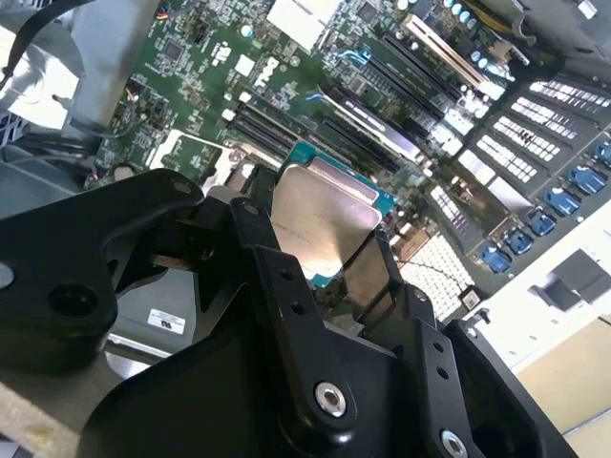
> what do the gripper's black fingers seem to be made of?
black plastic or painted metal
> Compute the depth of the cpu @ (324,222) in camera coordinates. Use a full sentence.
From the look of it, the cpu @ (324,222) is 141 mm from the camera.
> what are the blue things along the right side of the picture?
they're a row of blue clips or latches on the computer case.
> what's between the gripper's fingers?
a flat silvery cpu with a green edge is between the gripper's fingers.
